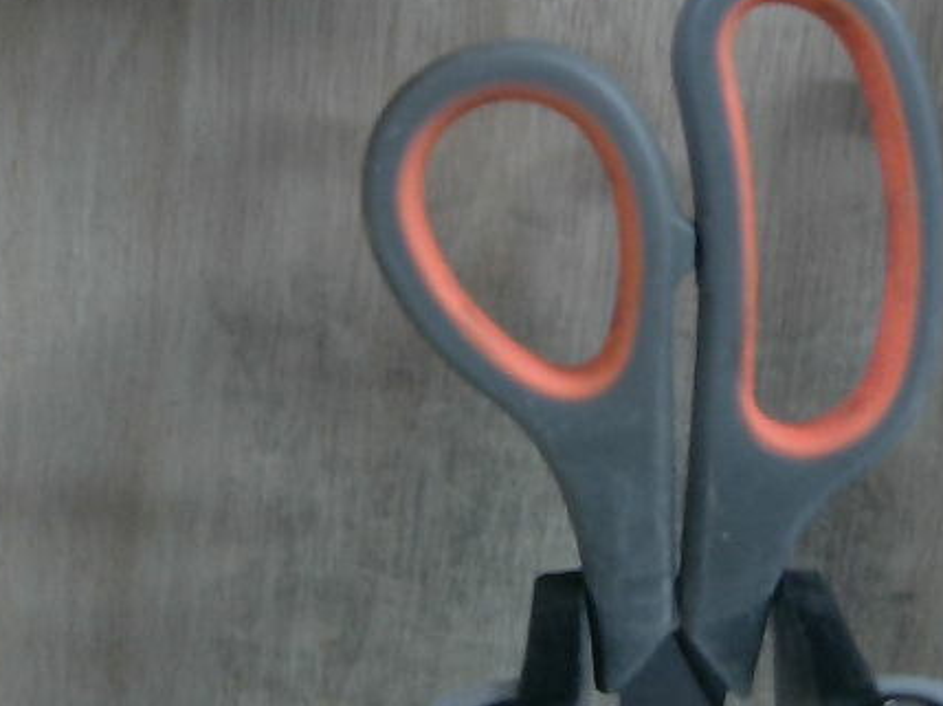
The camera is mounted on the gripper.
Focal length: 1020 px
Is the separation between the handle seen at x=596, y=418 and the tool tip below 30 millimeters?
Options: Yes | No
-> No
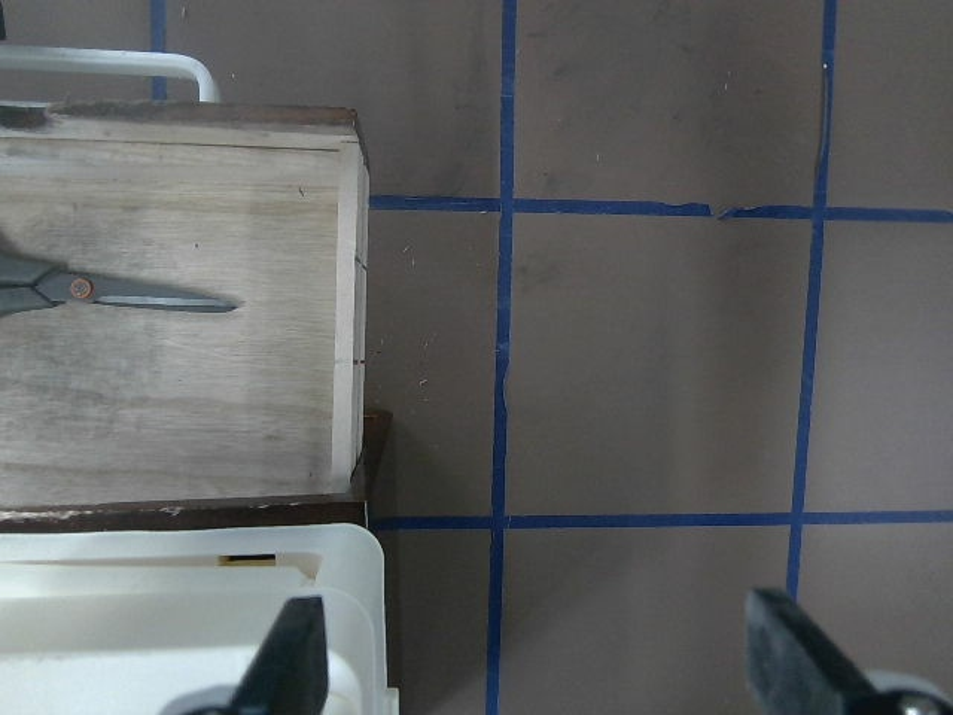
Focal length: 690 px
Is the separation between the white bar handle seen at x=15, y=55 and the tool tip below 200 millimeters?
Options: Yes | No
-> No
